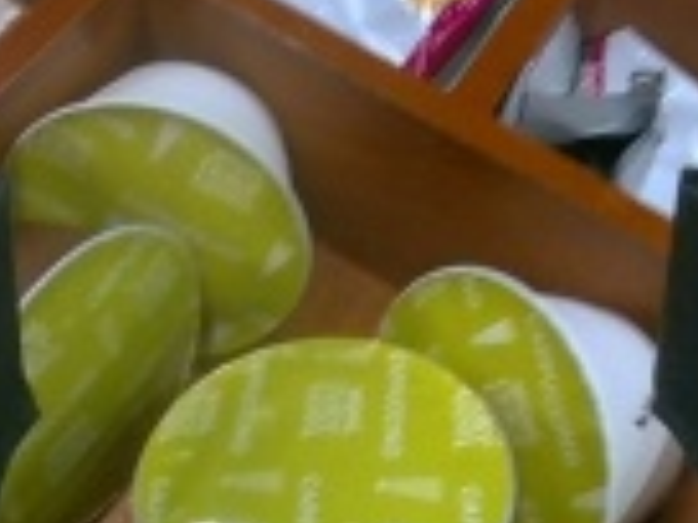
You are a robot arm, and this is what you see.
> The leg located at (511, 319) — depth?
no leg in this image
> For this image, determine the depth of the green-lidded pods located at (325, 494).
15.8 cm
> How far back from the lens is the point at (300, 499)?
15.7 cm
